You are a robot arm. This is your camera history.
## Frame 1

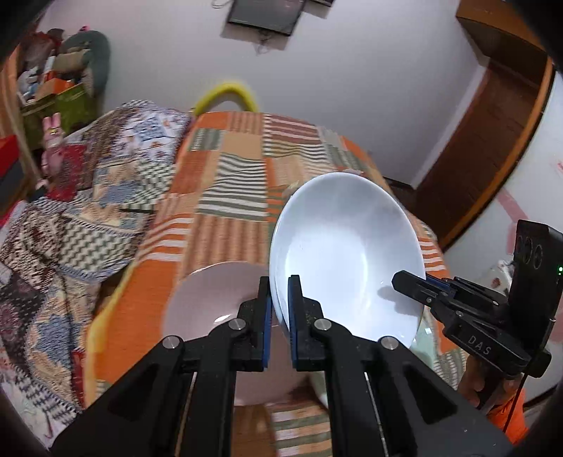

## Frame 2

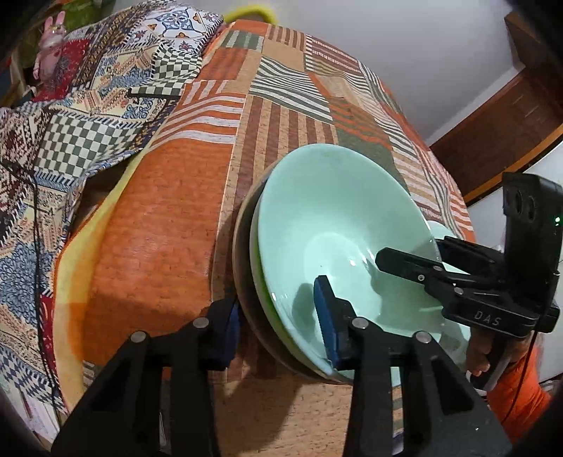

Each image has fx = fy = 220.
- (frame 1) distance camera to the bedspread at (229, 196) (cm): 39.6
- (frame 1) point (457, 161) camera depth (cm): 159.4
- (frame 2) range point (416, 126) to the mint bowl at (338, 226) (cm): 236.7
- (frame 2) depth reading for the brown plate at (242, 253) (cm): 10.1
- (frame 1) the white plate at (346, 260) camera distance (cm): 17.3
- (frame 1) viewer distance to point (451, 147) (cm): 164.5
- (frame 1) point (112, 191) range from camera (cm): 43.5
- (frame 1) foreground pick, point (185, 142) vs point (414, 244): point (414, 244)
